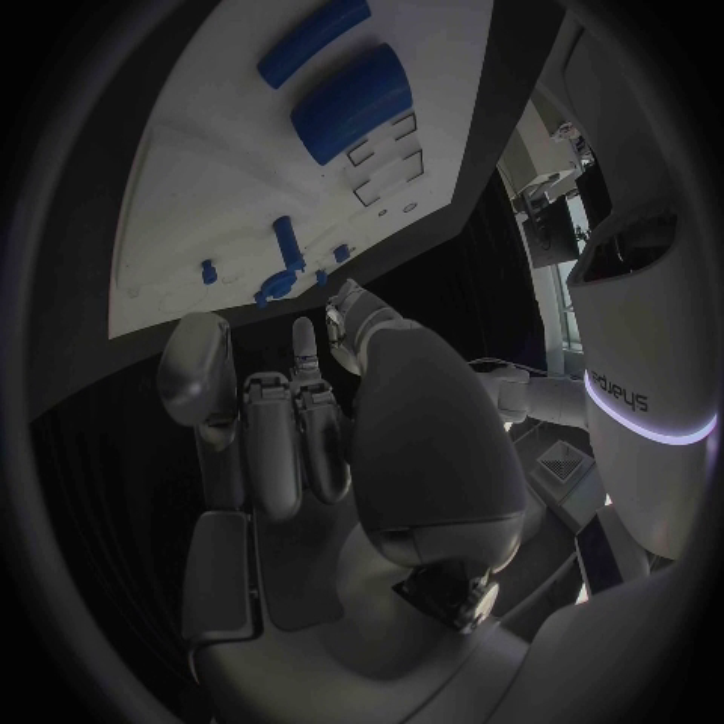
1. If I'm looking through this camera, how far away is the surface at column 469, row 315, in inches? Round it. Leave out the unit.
46
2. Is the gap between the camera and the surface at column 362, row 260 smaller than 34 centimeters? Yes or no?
No
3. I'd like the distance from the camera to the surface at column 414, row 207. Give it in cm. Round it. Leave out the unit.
28
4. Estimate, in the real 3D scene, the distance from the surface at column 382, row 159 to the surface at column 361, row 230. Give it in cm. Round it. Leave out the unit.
16
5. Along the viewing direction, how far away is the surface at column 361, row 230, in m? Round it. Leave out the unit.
0.29
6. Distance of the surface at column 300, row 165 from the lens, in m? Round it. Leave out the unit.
0.12
